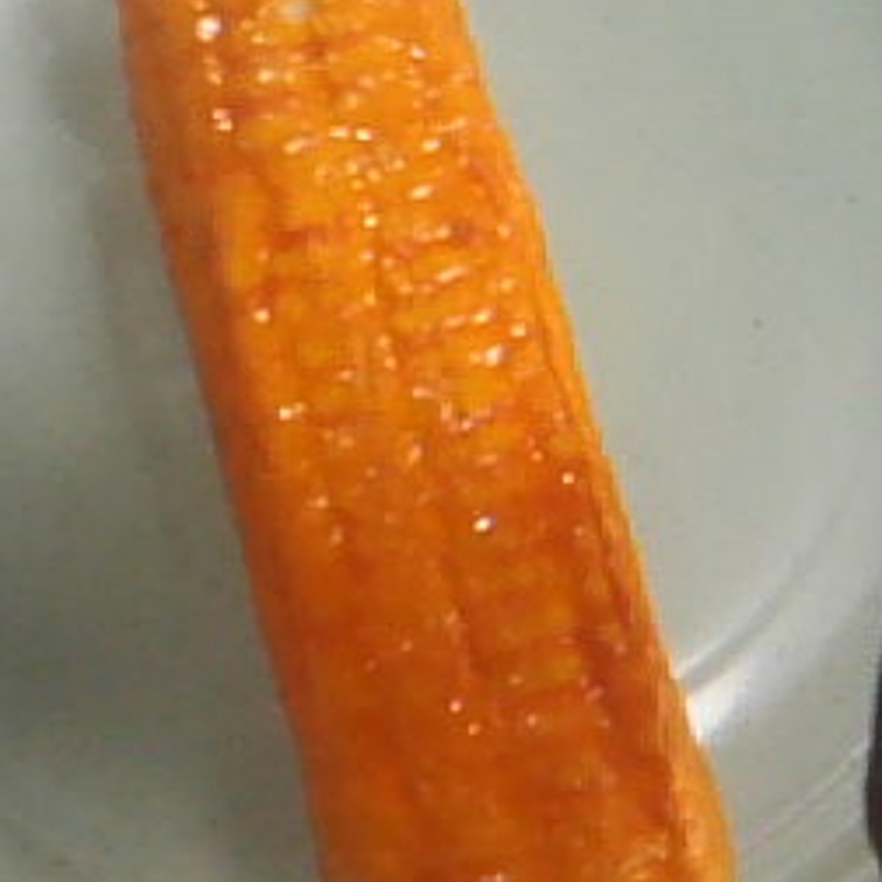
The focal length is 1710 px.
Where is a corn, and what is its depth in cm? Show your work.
Position in the image: (512, 799)
Opposite edges: (233, 500), (590, 412)
Size in pixels = √((590 - 233)² + (500 - 412)²) = 368 px
True size ≈ 3.5 cm
Distance = focal length · true size / size in pixels = 1710 · 3.5 / 368 = 16.3 cm
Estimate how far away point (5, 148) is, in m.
0.196
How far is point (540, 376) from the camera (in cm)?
16.5
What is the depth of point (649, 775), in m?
0.158
